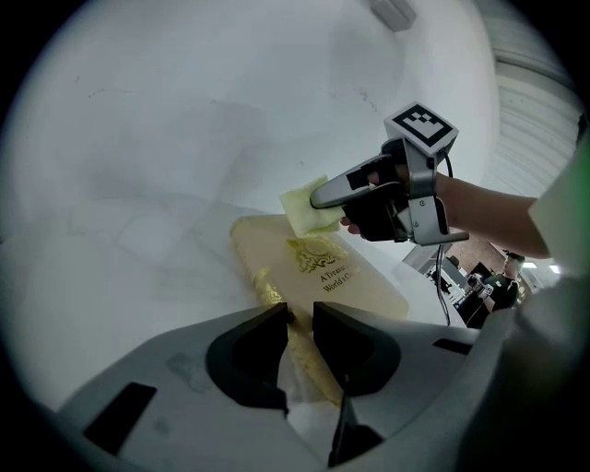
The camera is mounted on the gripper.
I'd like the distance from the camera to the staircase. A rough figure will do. No staircase in view, so I can't say.
